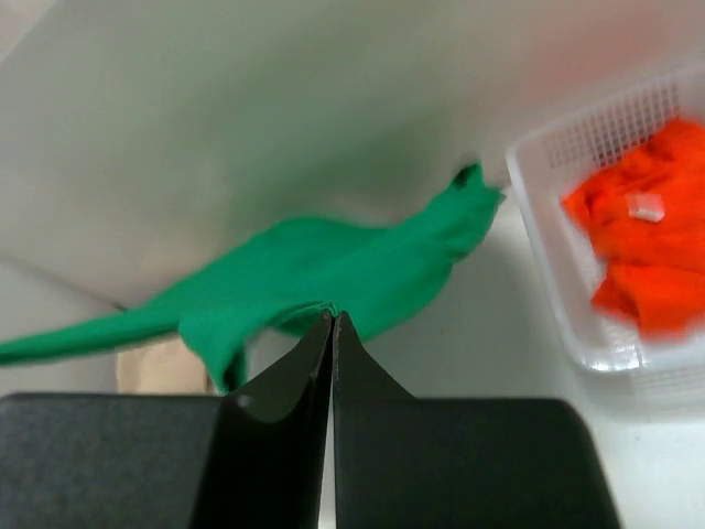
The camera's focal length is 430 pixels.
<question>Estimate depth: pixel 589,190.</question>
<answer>Around 51.9 centimetres.</answer>
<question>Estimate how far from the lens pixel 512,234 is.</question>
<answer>The depth is 59.9 centimetres.</answer>
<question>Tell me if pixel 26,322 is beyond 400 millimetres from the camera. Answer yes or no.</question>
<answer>Yes</answer>
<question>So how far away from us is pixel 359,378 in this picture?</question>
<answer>Its depth is about 8.7 centimetres.</answer>
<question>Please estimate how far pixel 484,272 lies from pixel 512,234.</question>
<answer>Close to 6.8 centimetres.</answer>
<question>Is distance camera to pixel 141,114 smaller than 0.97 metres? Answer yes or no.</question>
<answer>Yes</answer>
